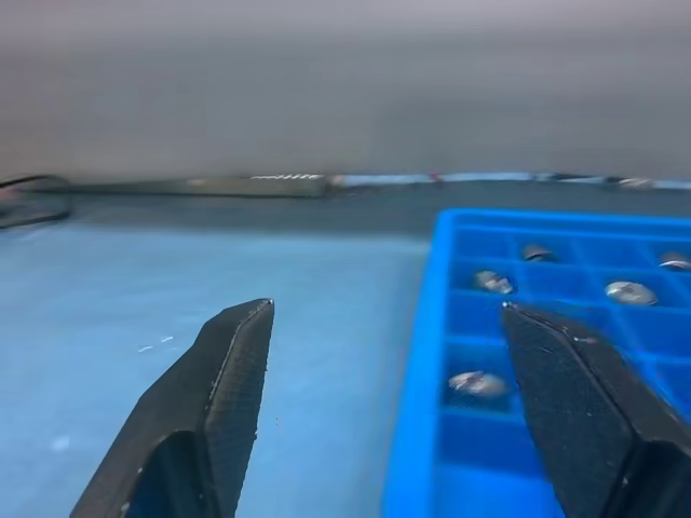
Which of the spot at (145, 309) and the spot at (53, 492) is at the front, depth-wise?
the spot at (53, 492)
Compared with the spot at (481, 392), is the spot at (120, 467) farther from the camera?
no
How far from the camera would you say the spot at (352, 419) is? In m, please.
about 0.235 meters
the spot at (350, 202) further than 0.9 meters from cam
no
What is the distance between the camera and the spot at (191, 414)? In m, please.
about 0.063 meters
